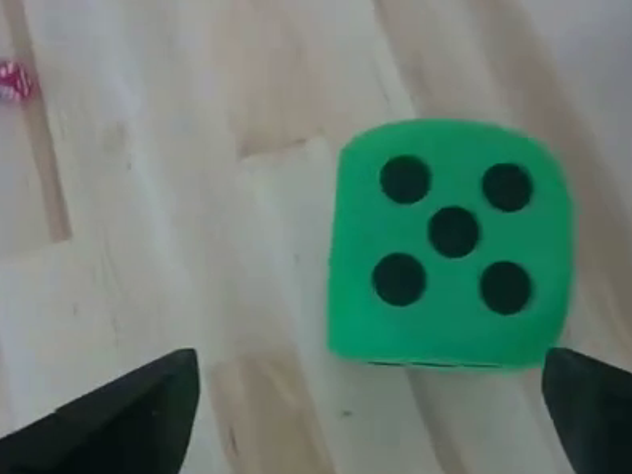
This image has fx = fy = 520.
Check whether the bright green soft foam die lies right of the TCP.
Answer: yes
Given the gripper's current pointing direction, how far ahead of the fingertips is the bright green soft foam die? Use a full sentence.
Answer: The approach depth from the fingertips to the bright green soft foam die is about 6.2 centimetres.
